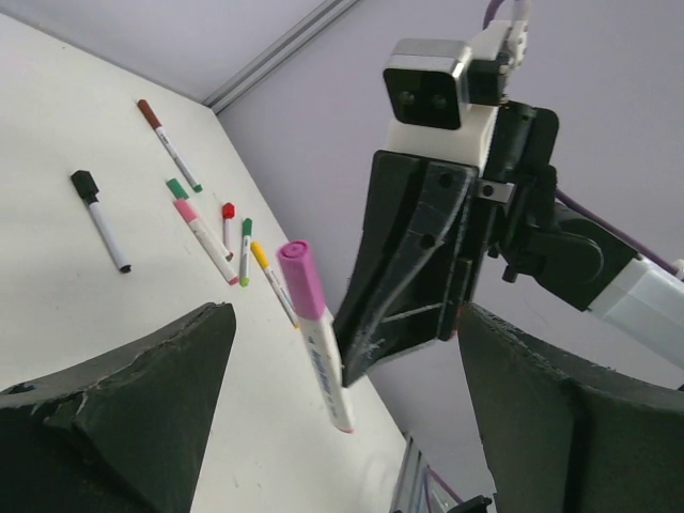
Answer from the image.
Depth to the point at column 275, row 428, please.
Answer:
About 44.4 cm.
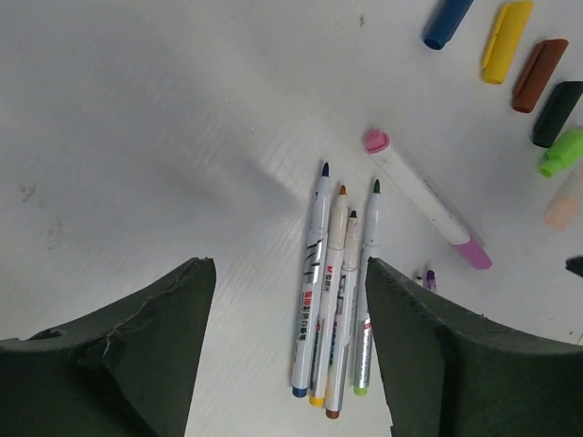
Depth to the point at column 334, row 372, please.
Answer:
About 22.2 cm.
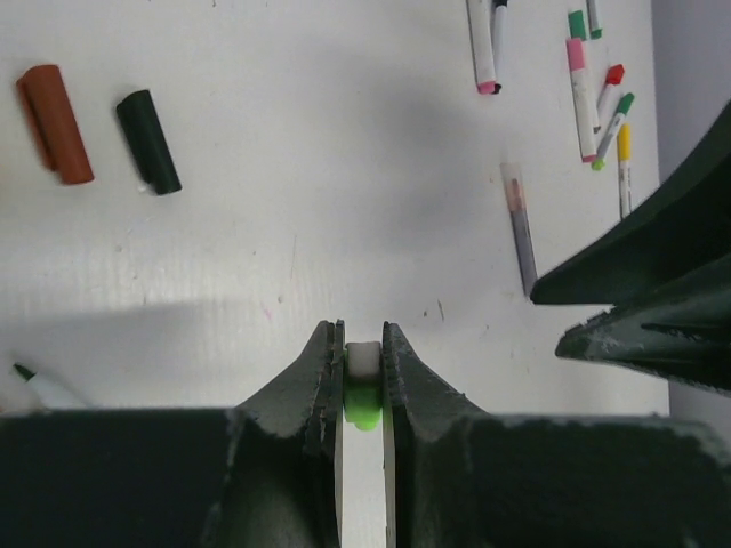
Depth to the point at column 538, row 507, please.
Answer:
About 3.0 cm.
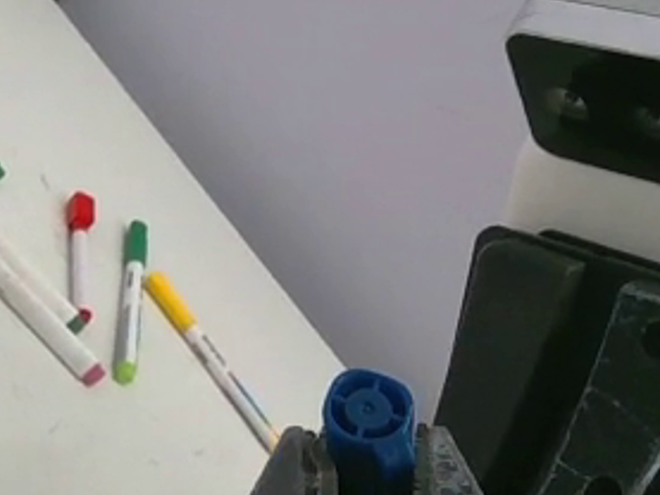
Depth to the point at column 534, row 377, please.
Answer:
About 18.8 cm.
